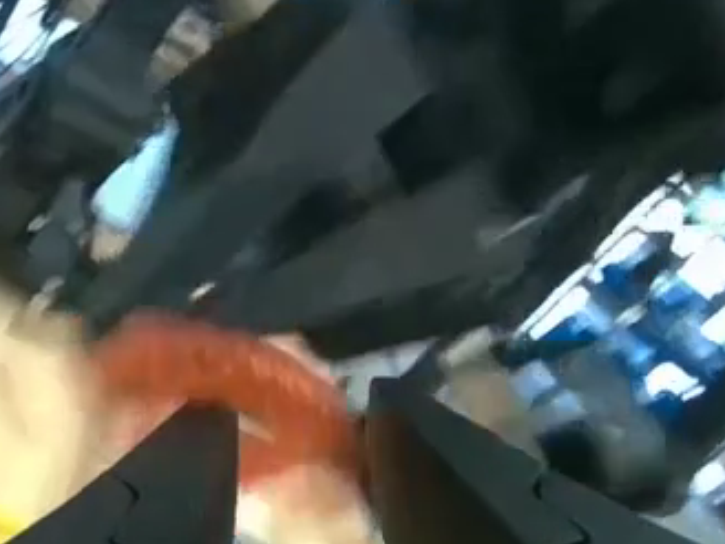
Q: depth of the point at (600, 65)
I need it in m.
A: 0.151 metres from the camera.
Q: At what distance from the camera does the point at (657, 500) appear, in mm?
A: I'd estimate 702 millimetres.
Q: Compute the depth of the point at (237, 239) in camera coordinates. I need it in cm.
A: About 11.7 centimetres from the camera.
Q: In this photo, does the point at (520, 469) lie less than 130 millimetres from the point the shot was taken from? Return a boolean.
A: True
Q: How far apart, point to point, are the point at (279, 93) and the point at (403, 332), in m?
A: Just about 0.057 metres.
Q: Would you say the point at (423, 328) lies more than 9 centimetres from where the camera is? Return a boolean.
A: True
